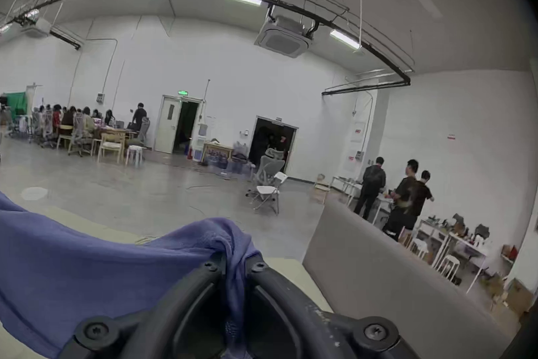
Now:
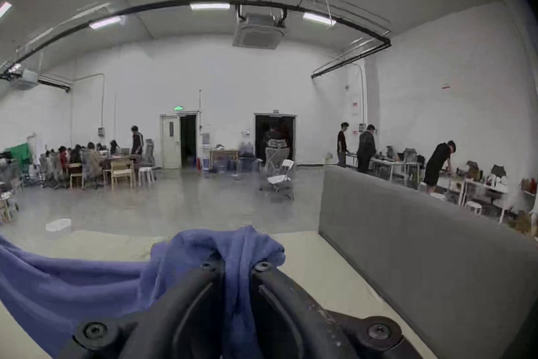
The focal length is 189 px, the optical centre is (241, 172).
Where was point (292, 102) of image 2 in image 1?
[296, 114]
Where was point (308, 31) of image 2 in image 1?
[332, 49]
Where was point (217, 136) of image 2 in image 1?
[214, 130]
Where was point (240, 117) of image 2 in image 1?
[242, 117]
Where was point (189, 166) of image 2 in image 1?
[179, 154]
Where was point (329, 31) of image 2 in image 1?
[354, 55]
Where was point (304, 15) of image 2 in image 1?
[332, 32]
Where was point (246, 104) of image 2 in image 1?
[252, 105]
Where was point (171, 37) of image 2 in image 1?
[194, 20]
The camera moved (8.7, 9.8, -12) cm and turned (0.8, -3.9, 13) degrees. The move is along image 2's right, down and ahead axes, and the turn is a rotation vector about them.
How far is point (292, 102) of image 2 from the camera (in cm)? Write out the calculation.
In image 1: (296, 114)
Lens distortion: small
Without the rotation = (296, 114) rotated by (-0.8, 3.9, -13) degrees = (295, 103)
Disparity in x = 295 − 292 = 3 px, too small to triangulate
Depth by eye ≈ 690.2 cm
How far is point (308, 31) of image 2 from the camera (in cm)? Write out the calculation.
In image 1: (332, 49)
Lens distortion: too large to triangulate
Depth by eye ≈ 548.6 cm
